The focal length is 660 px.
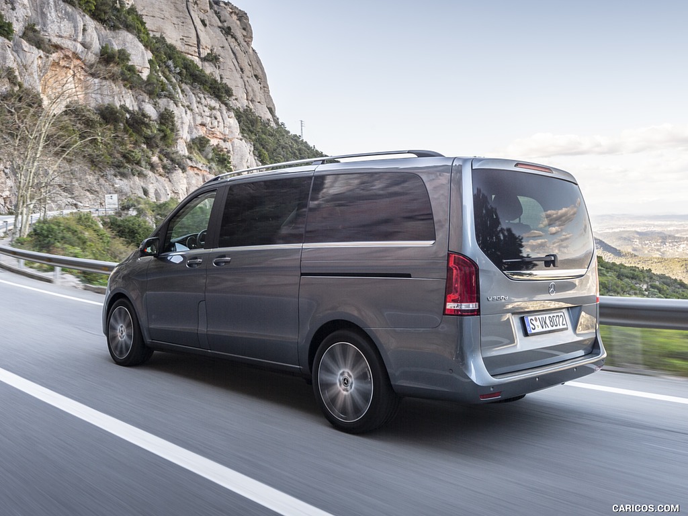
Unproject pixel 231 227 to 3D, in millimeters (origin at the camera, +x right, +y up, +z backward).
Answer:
(-893, 242, -5211)

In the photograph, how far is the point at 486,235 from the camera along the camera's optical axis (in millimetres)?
3834

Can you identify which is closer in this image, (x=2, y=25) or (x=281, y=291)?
(x=281, y=291)

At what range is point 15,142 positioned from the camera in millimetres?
27484

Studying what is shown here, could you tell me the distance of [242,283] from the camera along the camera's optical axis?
4.96 m

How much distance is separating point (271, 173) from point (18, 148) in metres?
26.9

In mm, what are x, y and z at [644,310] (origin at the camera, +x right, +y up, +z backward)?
(2742, -481, -5992)

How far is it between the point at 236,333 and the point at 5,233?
30680 mm

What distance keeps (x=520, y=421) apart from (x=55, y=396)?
11.1 ft

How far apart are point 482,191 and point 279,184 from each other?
166 centimetres

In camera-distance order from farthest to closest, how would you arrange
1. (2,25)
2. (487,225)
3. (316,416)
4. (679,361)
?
(2,25), (679,361), (316,416), (487,225)

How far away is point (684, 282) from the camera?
894 cm

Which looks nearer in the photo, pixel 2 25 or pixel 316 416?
pixel 316 416

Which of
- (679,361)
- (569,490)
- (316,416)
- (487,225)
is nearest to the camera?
(569,490)

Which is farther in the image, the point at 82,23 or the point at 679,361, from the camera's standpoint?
the point at 82,23

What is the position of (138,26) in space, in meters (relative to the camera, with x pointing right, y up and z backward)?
(-22.84, 25.67, -72.88)

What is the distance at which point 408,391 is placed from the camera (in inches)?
153

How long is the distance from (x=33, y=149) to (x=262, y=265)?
1030 inches

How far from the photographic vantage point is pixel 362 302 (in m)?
4.09

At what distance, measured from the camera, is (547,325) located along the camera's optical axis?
414 cm

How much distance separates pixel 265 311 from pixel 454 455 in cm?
173

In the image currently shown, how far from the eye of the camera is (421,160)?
4043mm

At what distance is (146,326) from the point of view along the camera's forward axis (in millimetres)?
5934
